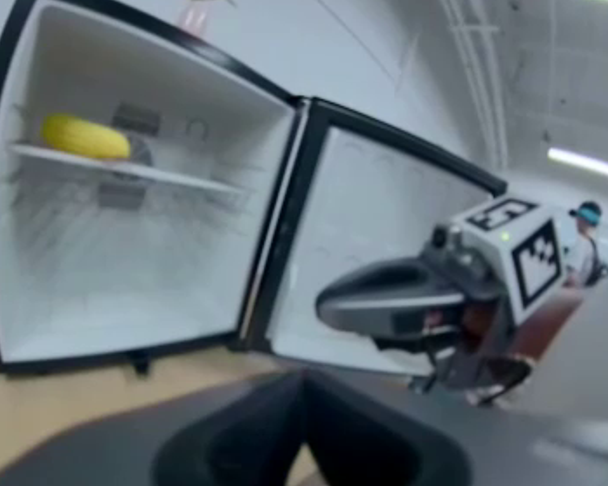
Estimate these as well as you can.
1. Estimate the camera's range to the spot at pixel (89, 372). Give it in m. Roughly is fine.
0.31 meters
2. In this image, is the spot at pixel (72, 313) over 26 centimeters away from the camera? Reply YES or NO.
YES
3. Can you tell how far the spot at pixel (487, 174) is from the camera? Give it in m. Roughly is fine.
0.43 meters
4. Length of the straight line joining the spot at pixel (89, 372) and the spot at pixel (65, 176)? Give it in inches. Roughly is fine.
13 inches
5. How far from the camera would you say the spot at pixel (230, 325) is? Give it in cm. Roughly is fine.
47 centimeters
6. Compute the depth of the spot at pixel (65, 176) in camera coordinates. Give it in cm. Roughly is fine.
34 centimeters
